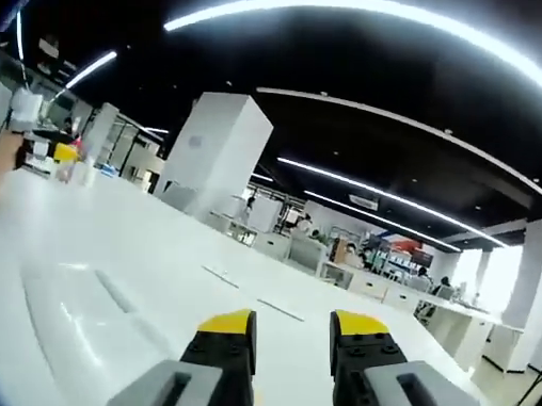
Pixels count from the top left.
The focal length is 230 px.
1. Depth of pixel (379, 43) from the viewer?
1.63 m
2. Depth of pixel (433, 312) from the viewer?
2.58 m
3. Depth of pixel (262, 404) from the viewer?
0.16 m
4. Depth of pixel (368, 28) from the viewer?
1.52 m
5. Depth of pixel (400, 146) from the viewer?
2.96 m
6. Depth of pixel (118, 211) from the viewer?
0.67 m
